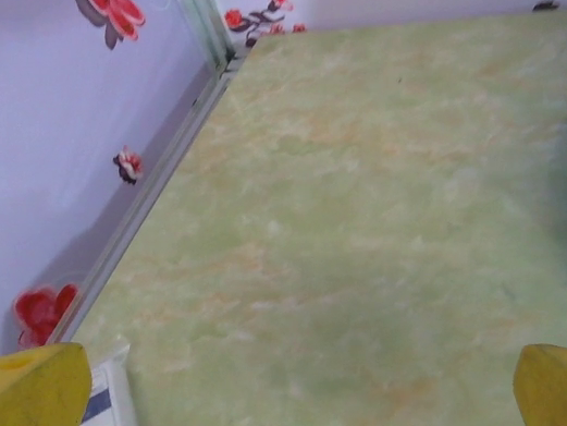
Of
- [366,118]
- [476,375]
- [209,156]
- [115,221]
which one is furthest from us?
[115,221]

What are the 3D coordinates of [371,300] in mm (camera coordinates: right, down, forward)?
(60, 59, 288)

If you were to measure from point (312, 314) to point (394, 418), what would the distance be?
0.274ft

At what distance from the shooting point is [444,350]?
0.255 meters

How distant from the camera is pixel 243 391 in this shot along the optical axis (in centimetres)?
27.4

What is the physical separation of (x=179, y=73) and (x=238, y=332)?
1.247 ft

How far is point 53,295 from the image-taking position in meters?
0.410

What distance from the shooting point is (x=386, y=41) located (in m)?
0.483

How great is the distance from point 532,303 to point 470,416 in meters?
0.080

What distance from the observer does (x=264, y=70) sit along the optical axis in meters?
0.516

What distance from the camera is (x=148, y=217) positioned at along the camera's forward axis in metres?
0.406

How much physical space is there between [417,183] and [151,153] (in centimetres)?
32.4

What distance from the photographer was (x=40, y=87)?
1.261 feet

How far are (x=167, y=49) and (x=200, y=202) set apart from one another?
0.243 m

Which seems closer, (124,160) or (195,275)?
(195,275)

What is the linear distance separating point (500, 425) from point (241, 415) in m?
0.147

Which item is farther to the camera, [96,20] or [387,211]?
[96,20]

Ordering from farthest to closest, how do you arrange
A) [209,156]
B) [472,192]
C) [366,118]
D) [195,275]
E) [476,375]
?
[209,156], [366,118], [195,275], [472,192], [476,375]

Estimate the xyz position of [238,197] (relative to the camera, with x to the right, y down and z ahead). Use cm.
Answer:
(-4.0, -1.4, 38.8)

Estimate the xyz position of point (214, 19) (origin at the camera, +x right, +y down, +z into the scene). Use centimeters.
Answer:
(-9.3, -26.4, 57.8)

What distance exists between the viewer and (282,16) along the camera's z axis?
21.80 inches

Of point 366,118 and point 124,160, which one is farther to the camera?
point 124,160

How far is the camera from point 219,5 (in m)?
0.570
